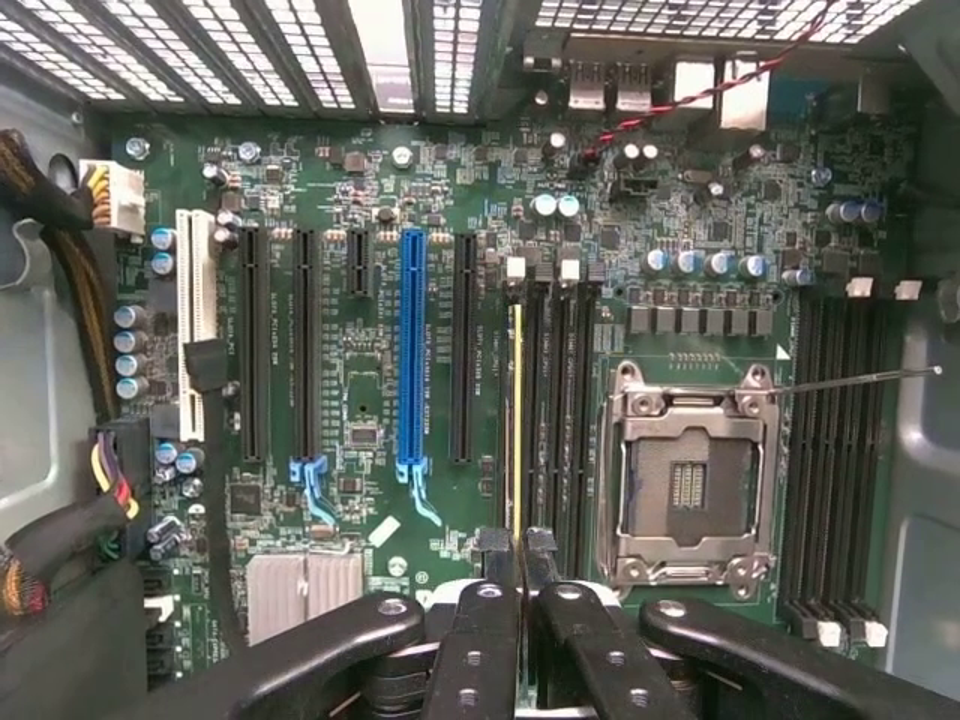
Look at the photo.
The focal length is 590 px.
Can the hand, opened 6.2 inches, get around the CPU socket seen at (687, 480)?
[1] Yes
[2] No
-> [1] Yes
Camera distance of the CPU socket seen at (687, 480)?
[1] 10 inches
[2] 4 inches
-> [1] 10 inches
